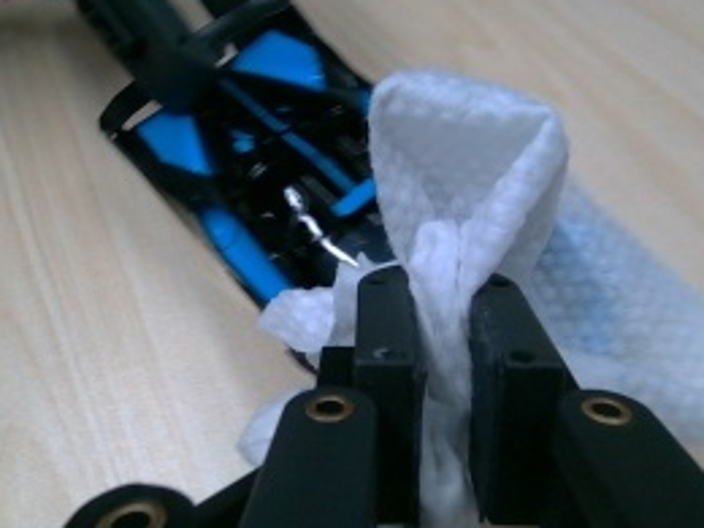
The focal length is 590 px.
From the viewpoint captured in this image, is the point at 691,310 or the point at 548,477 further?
the point at 691,310

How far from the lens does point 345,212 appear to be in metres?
0.146

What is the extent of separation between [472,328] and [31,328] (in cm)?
13.2

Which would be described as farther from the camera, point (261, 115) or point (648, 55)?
point (648, 55)

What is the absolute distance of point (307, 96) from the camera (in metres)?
0.163

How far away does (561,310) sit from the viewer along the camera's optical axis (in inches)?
4.88

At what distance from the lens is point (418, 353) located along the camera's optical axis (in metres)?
0.080

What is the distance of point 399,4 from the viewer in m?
0.245

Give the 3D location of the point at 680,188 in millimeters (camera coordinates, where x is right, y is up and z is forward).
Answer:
(98, 23, 171)

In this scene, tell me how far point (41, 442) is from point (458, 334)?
0.365 feet

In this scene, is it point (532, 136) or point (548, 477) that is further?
point (532, 136)

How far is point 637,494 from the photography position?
5.4cm

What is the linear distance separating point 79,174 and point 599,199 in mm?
168

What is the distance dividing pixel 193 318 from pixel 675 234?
0.446 ft

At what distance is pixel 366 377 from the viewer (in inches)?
2.85

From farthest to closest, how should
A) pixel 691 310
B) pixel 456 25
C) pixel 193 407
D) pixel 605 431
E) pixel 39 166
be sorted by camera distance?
pixel 456 25 → pixel 39 166 → pixel 193 407 → pixel 691 310 → pixel 605 431

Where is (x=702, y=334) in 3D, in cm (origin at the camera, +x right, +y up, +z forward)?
(7.3, -1.5, 11.9)

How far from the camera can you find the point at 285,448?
0.205 feet

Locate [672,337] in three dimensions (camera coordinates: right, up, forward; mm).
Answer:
(66, -15, 118)

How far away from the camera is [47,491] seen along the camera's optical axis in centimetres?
13.7

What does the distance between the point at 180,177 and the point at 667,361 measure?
12.4 centimetres

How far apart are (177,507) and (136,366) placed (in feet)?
0.341

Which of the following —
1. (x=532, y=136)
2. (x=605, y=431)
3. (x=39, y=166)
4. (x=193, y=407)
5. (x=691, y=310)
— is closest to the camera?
(x=605, y=431)
